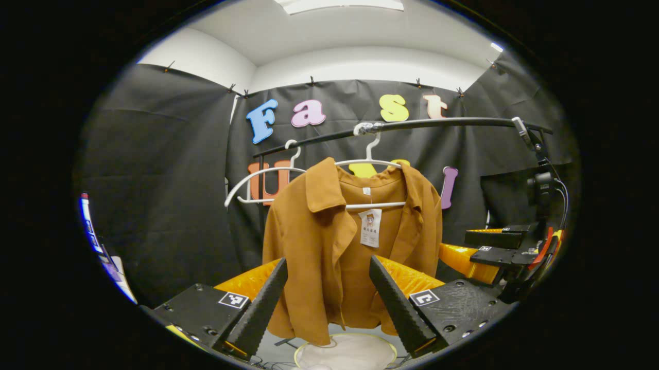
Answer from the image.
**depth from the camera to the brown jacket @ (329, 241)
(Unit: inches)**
11.0 in

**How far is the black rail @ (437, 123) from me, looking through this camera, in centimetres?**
23.5 cm

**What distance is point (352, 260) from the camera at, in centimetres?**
32.0 cm

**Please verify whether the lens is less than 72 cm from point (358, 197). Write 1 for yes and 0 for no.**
1

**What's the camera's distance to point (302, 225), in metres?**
0.276 m

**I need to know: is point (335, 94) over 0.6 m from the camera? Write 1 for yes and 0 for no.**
1

